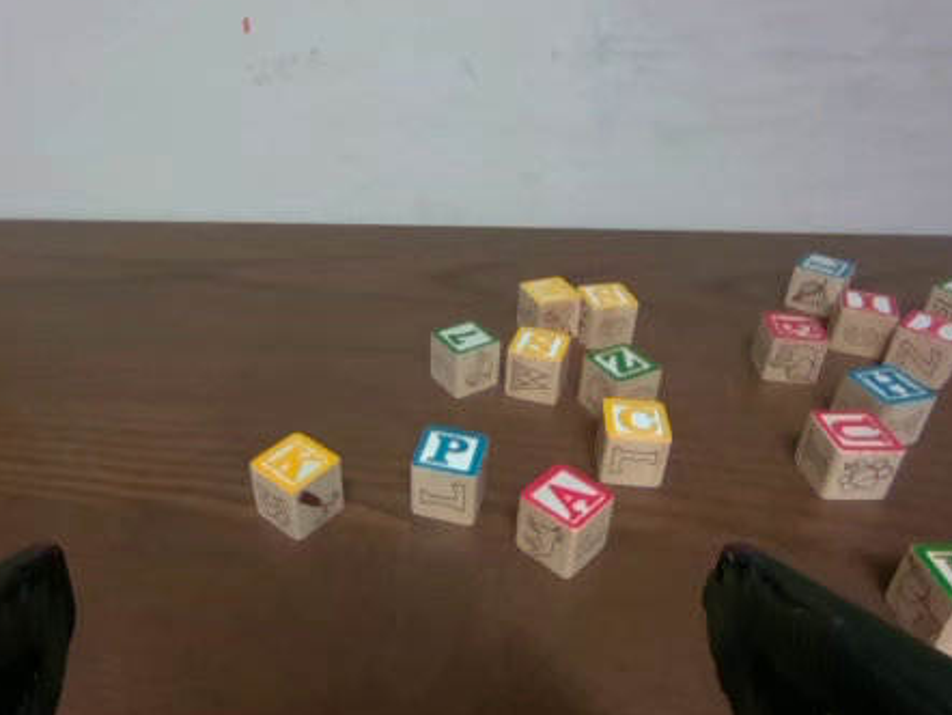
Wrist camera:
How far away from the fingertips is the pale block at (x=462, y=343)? 30.4 cm
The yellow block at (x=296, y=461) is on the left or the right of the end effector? Left
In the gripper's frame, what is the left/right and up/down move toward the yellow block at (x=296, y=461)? 3.9 cm to the left, 11.6 cm down
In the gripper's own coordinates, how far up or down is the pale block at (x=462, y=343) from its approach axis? 10.5 cm down
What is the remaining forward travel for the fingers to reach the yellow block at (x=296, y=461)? 18.6 cm
